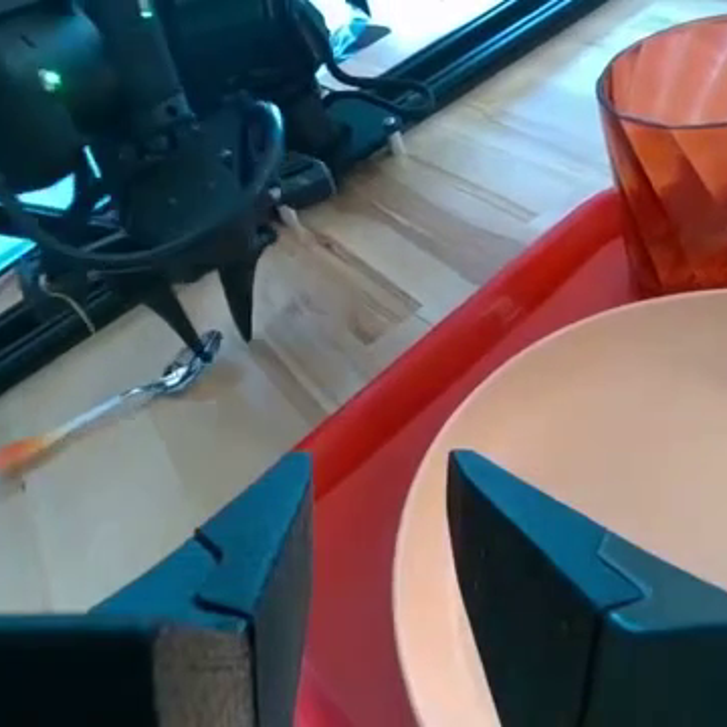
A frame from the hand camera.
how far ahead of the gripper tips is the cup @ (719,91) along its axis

about 22.4 cm

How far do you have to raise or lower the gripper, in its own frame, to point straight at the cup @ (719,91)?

up: 6.9 cm

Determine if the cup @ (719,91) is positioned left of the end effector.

no

